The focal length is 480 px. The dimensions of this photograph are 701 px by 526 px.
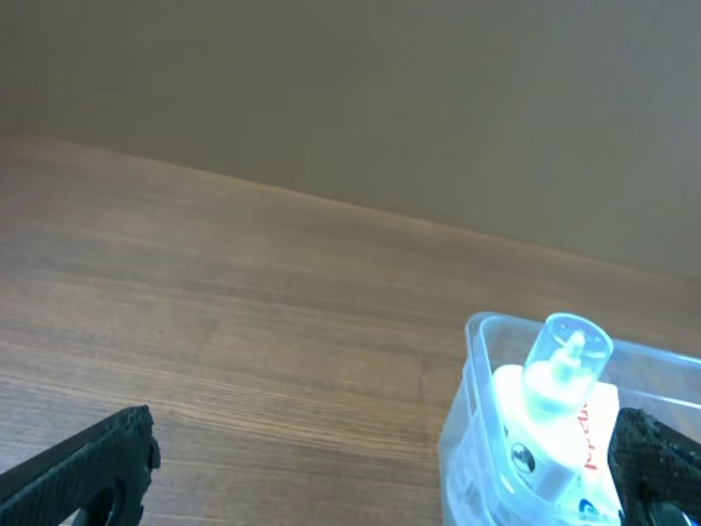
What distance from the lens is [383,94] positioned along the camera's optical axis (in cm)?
53.8

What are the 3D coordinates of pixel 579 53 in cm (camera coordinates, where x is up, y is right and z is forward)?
(23.1, 25.1, 50.1)

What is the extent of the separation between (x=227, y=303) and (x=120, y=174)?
255 mm

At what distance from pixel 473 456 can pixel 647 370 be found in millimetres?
141

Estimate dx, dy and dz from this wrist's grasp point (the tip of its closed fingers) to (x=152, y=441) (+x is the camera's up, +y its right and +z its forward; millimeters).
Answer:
(-3, -47, 6)

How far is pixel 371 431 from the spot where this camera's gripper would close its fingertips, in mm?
227

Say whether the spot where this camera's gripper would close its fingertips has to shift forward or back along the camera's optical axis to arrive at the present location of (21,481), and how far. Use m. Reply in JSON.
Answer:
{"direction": "back", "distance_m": 0.027}

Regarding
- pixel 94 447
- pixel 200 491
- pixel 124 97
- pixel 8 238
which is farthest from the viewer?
pixel 124 97

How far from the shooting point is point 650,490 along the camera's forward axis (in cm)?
7.8

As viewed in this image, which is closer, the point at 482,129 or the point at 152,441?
the point at 152,441

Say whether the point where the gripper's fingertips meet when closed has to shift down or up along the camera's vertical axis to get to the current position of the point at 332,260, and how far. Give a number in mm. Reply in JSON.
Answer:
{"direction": "up", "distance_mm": 36}

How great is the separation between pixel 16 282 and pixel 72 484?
35.2 centimetres

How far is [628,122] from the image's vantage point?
536 millimetres

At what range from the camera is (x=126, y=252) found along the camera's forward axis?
1.395 ft

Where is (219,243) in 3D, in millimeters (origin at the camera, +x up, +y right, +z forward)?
(19, -125, 469)

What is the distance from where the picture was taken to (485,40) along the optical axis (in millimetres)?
501

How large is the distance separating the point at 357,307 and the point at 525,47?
1.114 feet

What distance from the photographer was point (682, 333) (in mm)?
507

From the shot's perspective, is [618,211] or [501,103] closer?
[501,103]

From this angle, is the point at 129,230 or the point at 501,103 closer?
the point at 129,230

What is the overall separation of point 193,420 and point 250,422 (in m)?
0.033

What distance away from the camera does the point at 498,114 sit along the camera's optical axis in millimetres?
541

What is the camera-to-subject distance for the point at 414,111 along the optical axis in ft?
1.790

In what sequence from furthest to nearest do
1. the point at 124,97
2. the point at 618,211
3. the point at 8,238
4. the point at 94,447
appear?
the point at 618,211
the point at 124,97
the point at 8,238
the point at 94,447

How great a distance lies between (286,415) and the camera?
0.307m

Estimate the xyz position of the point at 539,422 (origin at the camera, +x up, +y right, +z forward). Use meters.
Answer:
(-0.070, 0.083, 0.201)

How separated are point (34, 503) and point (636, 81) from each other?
62.3cm
